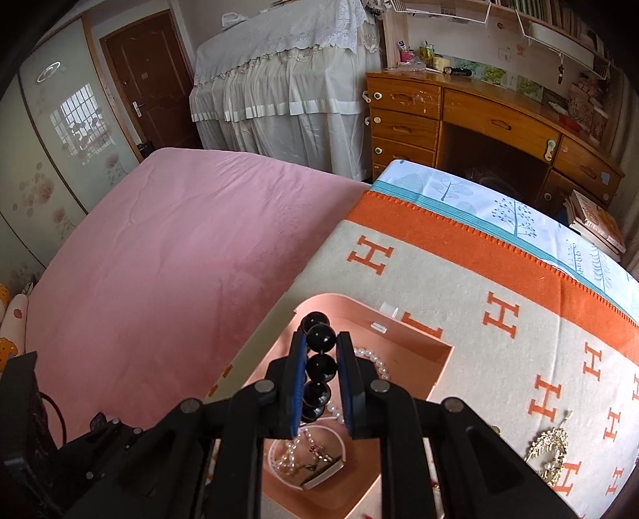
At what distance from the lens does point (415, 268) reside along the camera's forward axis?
0.268 meters

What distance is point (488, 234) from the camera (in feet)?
0.918

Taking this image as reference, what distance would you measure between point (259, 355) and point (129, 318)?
1.511ft

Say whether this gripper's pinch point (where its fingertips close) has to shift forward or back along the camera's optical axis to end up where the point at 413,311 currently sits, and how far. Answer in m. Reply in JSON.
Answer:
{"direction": "forward", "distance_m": 0.109}

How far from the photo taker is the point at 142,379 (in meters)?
0.365

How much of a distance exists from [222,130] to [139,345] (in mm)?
1639

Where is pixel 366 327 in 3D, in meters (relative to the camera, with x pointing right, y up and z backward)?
(0.043, -0.049, -0.223)

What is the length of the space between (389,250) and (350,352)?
0.214 meters

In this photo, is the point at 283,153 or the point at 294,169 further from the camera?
the point at 283,153

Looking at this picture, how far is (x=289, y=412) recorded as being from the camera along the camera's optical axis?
6.6 cm

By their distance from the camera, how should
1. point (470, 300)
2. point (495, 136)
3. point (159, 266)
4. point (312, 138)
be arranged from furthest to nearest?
point (312, 138) > point (495, 136) > point (159, 266) > point (470, 300)

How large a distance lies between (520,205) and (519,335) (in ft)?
0.827

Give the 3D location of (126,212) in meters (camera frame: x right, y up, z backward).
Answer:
(-0.868, 0.280, -0.811)

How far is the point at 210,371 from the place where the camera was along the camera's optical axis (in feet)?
1.196

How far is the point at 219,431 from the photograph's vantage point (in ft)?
0.201

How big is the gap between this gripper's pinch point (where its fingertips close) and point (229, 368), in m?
0.159

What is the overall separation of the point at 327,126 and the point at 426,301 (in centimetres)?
109.9

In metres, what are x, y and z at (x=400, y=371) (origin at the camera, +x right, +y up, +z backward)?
(0.073, -0.089, -0.203)

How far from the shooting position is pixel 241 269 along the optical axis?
48.4 centimetres

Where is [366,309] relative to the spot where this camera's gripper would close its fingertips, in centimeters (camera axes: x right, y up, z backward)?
(3.7, 0.8, -7.3)

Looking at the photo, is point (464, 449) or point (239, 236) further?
point (239, 236)

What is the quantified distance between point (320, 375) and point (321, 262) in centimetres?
19.6

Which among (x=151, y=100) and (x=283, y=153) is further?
(x=151, y=100)

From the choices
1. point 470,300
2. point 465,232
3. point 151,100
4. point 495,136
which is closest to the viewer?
point 470,300

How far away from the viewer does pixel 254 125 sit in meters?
1.233

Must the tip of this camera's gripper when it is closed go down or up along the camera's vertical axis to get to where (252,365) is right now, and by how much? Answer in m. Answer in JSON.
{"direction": "down", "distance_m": 0.057}

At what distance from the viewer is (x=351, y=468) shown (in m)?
0.160
